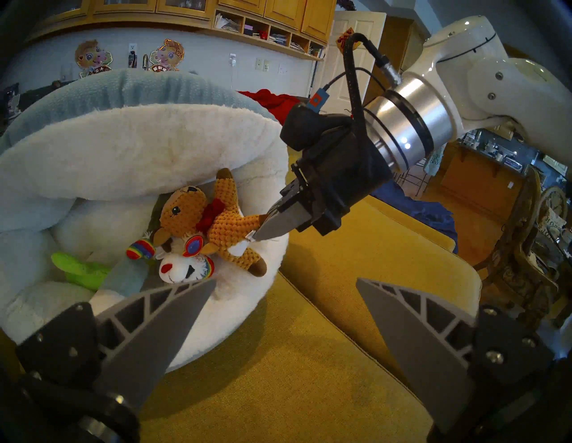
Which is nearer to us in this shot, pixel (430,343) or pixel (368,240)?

Pixel (430,343).

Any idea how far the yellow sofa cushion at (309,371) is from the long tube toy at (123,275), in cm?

29.7 cm.

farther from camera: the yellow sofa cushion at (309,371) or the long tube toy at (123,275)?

The yellow sofa cushion.

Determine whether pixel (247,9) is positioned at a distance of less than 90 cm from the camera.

No.

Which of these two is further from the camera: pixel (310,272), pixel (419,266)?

Pixel (419,266).

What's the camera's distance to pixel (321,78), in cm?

253.1 cm.

